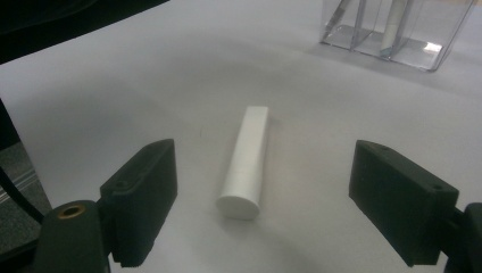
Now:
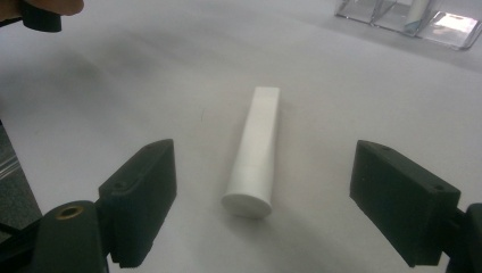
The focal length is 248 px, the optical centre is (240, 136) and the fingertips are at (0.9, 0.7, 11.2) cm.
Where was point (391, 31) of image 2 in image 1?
[369, 56]
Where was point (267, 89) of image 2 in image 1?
[257, 108]
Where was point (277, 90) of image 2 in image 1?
[266, 109]
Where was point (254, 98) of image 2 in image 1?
[245, 116]
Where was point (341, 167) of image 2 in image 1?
[324, 175]
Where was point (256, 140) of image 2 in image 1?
[246, 151]
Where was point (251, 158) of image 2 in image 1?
[243, 166]
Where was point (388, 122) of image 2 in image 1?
[365, 134]
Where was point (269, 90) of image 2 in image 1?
[259, 109]
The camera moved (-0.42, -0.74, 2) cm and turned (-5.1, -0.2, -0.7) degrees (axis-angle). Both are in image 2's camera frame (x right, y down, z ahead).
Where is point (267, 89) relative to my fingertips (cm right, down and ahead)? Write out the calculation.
In image 1: (257, 108)
Lens distortion: small
Without the rotation = (257, 108) rotated by (5.1, 0.2, 0.7) degrees = (259, 86)
Parallax in x = 259 − 267 = -8 px, too small to triangulate
Estimated depth ≈ 17.5 cm
Right of the camera = (x − centre x) × depth / focal length = (267 − 240) × 17.5 / 248 = 1.9 cm
Down from the camera = (y − centre y) × depth / focal length = (89 − 136) × 17.5 / 248 = -3.3 cm
Offset = (right, down, depth) − fingertips = (1.9, -3.3, 17.5) − (0.9, 0.7, 11.2) = (1.0, -4.0, 6.3) cm
Would closing now pinch that exact spot? no
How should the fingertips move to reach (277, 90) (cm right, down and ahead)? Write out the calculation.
In image 1: (266, 109)
Lens distortion: small
Without the rotation = (266, 109) rotated by (5.1, 0.2, 0.7) degrees = (268, 87)
Parallax in x = 268 − 277 = -9 px, too small to triangulate
Estimated depth ≈ 17.4 cm
Right of the camera = (x − centre x) × depth / focal length = (277 − 240) × 17.4 / 248 = 2.6 cm
Down from the camera = (y − centre y) × depth / focal length = (90 − 136) × 17.4 / 248 = -3.2 cm
Offset = (right, down, depth) − fingertips = (2.6, -3.2, 17.4) − (0.9, 0.7, 11.2) = (1.7, -3.9, 6.2) cm
Would closing now pinch that exact spot? no
